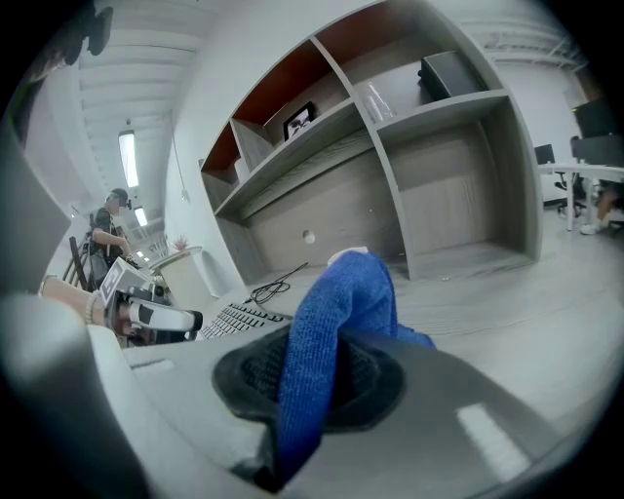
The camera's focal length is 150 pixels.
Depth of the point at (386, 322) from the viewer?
9.9 centimetres, roughly.

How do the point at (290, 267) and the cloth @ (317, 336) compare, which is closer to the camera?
It looks like the cloth @ (317, 336) is nearer.

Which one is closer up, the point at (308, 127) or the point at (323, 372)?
Pretty sure it's the point at (323, 372).

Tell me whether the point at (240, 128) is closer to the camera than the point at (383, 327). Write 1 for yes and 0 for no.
0

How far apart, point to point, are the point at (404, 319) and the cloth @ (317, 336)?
The distance is about 17.2 centimetres.

